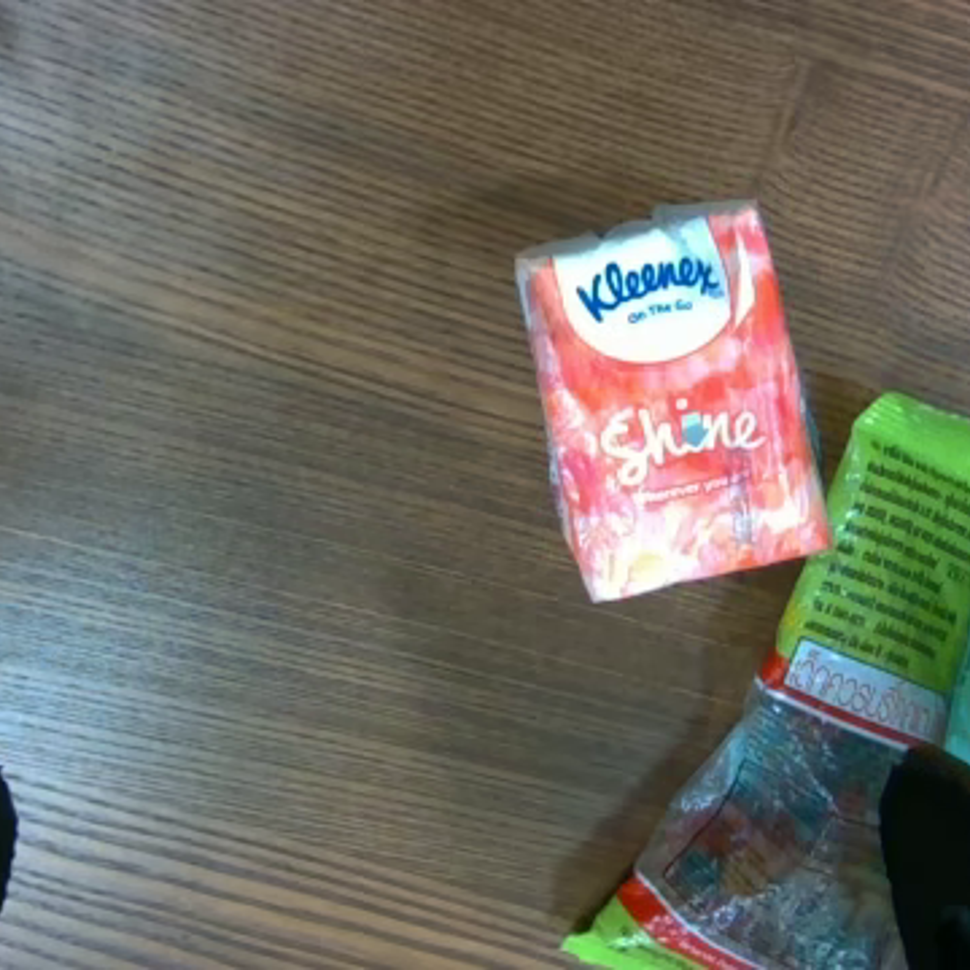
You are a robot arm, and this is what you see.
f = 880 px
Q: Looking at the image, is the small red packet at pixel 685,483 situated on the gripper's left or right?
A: right
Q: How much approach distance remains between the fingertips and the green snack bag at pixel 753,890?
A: 7.8 cm
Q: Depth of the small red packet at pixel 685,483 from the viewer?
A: 18.0 cm
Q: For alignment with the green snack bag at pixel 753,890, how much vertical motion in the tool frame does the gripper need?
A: down by 11.2 cm
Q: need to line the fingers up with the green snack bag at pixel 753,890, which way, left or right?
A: right
